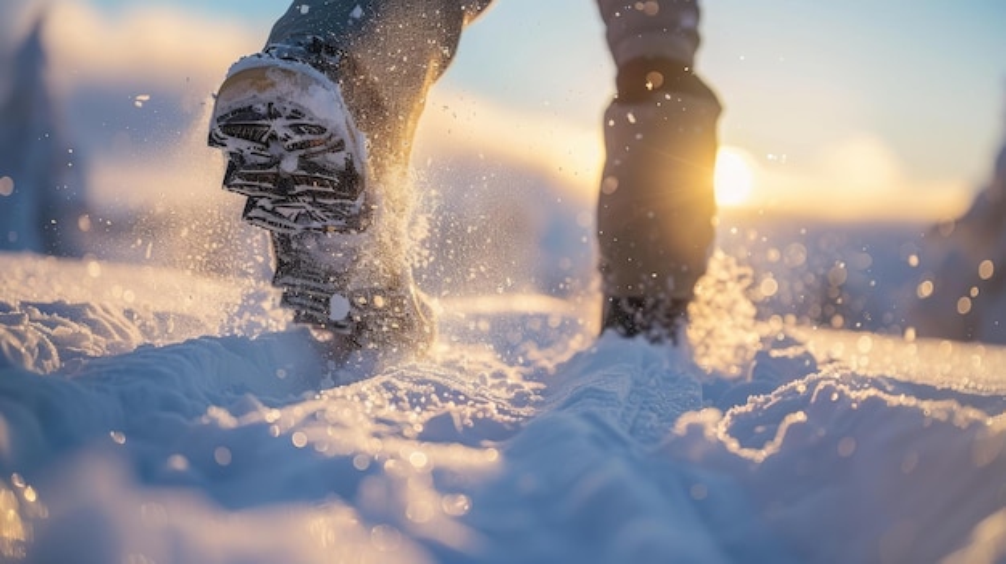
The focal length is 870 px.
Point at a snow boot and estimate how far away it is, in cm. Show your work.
Location: (315, 204)
Endpoints: (245, 60), (389, 349)
Span in pixels = sqrt((389 - 245)^2 + (349 - 60)^2) = 323 px
Physical span ≈ 24.3 cm
Distance from the camera = focal length * physical span / span in pixels = 870 * 24.3 / 323 = 65.5 cm
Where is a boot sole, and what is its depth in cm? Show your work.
Location: (290, 150)
Endpoints: (238, 71), (343, 230)
Span in pixels = sqrt((343 - 238)^2 + (230 - 71)^2) = 191 px
Physical span ≈ 13.8 cm
Distance from the camera = focal length * physical span / span in pixels = 870 * 13.8 / 191 = 62.9 cm
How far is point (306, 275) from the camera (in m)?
0.700
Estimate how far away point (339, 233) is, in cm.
68.4
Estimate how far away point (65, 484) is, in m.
0.320
